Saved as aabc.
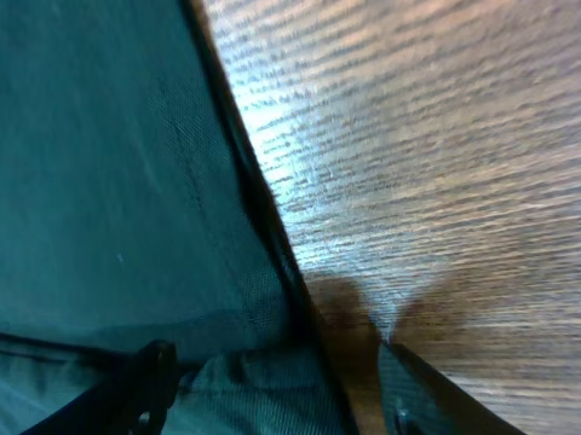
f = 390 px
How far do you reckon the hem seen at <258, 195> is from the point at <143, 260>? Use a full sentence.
Going straight from the hem seen at <258, 195> to the point at <143, 260> covers 54 mm.
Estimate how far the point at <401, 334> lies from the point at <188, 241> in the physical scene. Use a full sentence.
The distance from the point at <188, 241> to the point at <401, 334> is 66 mm.
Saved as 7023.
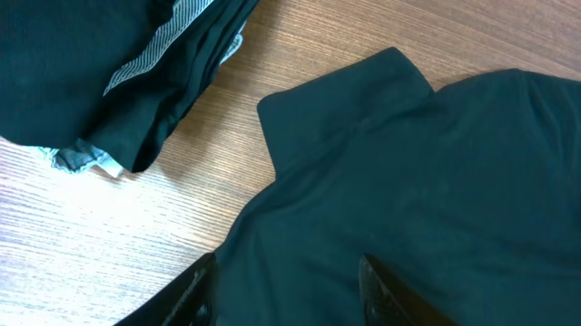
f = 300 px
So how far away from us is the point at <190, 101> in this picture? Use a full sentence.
Along the camera's viewing axis, the point at <190, 101> is 199 mm out.
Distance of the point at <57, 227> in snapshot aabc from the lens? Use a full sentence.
Judging by eye, the point at <57, 227> in snapshot aabc is 150 mm from the camera.
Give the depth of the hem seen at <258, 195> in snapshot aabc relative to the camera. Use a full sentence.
Measured from the camera, the hem seen at <258, 195> in snapshot aabc is 106 mm away.
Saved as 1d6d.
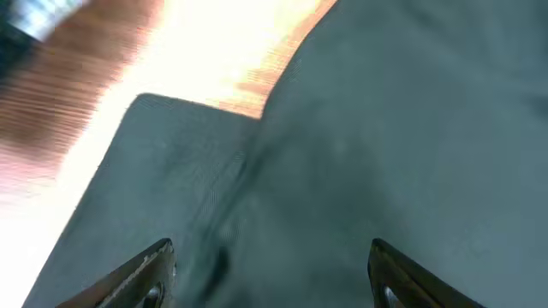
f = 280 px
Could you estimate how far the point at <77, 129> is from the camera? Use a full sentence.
The estimated depth of the point at <77, 129> from the camera is 130 mm.
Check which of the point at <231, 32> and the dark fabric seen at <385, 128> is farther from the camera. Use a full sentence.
Of the point at <231, 32> and the dark fabric seen at <385, 128>, the camera is farther from the dark fabric seen at <385, 128>.
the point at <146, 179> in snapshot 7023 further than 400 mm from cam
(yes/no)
No.
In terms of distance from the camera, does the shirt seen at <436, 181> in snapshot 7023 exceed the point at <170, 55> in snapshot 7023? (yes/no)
Yes.
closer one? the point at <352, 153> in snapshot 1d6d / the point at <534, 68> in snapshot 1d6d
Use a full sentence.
Between the point at <352, 153> in snapshot 1d6d and the point at <534, 68> in snapshot 1d6d, the lens is nearest to the point at <352, 153> in snapshot 1d6d.
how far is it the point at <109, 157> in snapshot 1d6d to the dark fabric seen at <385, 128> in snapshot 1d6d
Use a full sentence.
The distance separating the point at <109, 157> in snapshot 1d6d and the dark fabric seen at <385, 128> in snapshot 1d6d is roughly 155 mm.
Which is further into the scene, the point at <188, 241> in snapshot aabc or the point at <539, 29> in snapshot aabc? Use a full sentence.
Measured from the camera, the farther of the point at <188, 241> in snapshot aabc and the point at <539, 29> in snapshot aabc is the point at <188, 241> in snapshot aabc.
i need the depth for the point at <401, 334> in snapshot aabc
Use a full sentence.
Measured from the camera, the point at <401, 334> in snapshot aabc is 99 mm away.
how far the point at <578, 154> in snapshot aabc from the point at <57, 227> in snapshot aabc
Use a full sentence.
Measured point to point, the point at <578, 154> in snapshot aabc and the point at <57, 227> in snapshot aabc are 164 mm apart.
